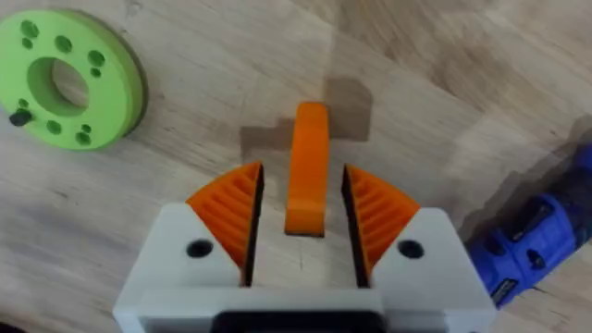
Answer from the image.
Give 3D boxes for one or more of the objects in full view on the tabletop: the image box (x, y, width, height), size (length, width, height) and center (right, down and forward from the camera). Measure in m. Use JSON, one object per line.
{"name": "orange rectangular block", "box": [285, 103, 44, 134], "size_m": [0.040, 0.019, 0.092], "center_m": [0.008, -0.007, 0.196]}

